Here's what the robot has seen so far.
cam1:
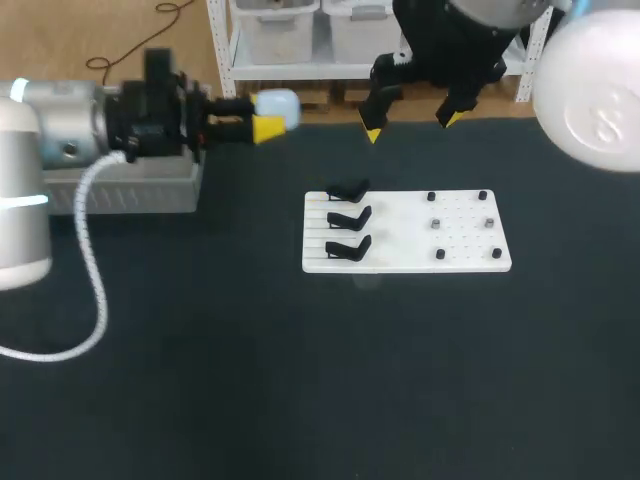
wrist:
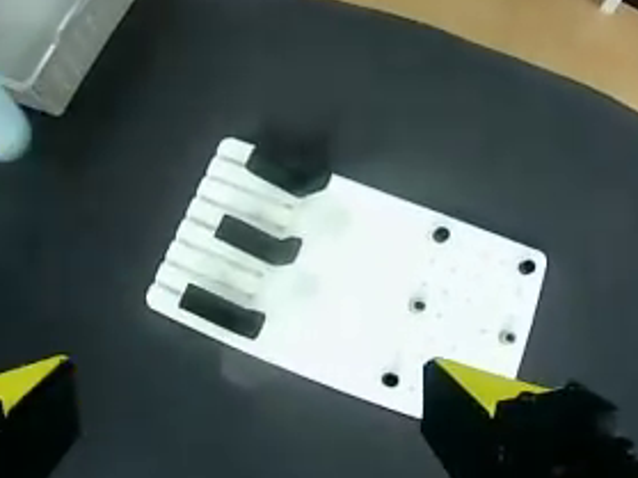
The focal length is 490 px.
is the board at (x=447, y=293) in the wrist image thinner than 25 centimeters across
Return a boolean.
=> true
